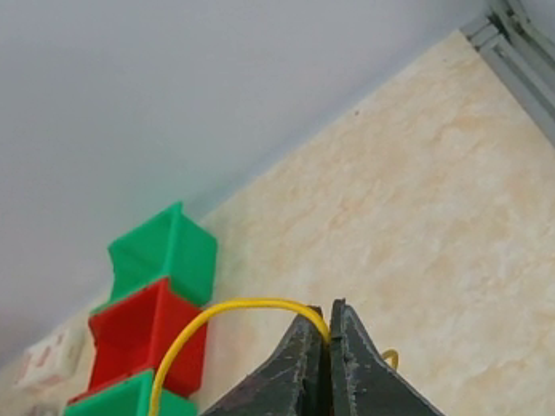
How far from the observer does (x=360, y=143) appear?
2.559ft

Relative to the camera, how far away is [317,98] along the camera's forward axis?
843mm

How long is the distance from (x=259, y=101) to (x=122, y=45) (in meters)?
0.18

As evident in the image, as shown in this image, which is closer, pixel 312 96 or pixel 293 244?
pixel 293 244

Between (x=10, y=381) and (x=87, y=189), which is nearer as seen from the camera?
(x=87, y=189)

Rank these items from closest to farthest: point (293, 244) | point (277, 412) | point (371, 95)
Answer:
1. point (277, 412)
2. point (293, 244)
3. point (371, 95)

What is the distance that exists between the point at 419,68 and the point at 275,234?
278 mm

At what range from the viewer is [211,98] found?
0.83 metres

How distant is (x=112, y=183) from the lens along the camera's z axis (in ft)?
2.93

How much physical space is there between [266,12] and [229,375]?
0.43 m

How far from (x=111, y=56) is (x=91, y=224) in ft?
0.86

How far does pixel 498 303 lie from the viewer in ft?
1.70

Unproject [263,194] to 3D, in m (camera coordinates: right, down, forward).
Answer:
(-0.018, -0.018, 0.858)

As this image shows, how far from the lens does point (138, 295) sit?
0.75 metres

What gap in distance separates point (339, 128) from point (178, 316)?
1.039ft

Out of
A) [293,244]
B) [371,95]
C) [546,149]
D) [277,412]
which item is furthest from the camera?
[371,95]

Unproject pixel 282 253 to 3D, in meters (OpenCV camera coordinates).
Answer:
(0.007, 0.055, 0.756)

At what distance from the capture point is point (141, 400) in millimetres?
632

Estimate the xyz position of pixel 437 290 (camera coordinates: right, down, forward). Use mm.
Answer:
(149, 77, 569)

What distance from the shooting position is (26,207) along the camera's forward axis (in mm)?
901

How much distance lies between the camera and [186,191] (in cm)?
91.2

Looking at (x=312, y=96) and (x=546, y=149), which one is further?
(x=312, y=96)

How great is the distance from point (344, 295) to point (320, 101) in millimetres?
308
